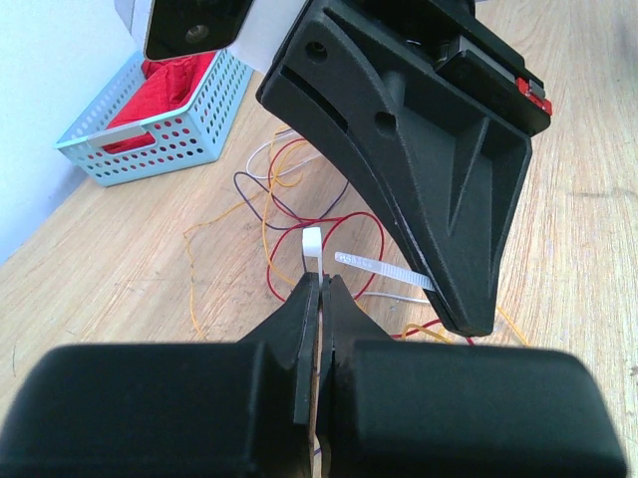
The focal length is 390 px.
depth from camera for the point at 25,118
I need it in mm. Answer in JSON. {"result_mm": 551}
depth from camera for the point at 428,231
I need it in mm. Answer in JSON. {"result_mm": 132}
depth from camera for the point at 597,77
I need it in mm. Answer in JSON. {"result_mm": 371}
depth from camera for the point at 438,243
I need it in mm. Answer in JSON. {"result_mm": 131}
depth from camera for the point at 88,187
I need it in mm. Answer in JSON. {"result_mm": 571}
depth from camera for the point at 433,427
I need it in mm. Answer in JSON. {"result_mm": 30}
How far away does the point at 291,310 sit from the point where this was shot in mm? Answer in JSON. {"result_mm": 102}
